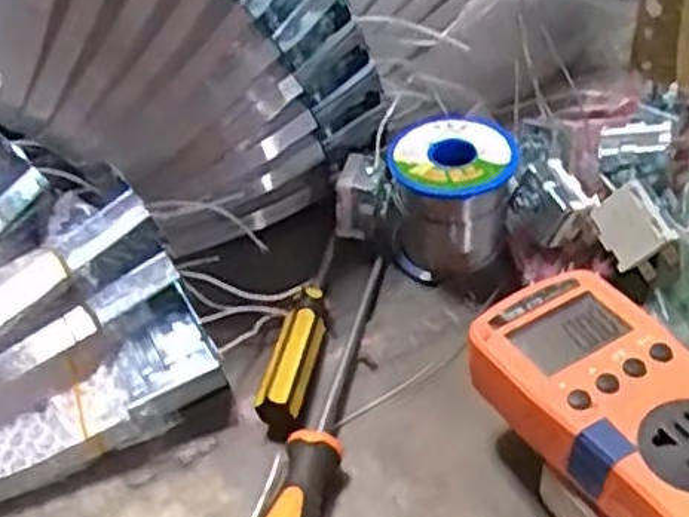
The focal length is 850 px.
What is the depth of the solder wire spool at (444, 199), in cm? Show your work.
Edges: (452, 116), (452, 282)
Actual span ≈ 8.9 cm
Span in pixels = 282 - 116 = 166 px
Depth = focal length · actual span / span in pixels = 850 · 8.9 / 166 = 45.6 cm
